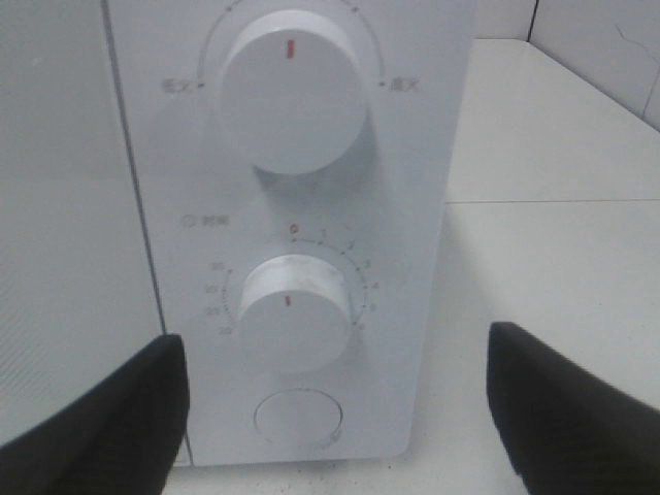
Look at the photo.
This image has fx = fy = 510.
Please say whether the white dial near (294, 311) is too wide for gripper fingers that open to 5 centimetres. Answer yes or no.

no

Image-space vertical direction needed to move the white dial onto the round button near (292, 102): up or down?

up

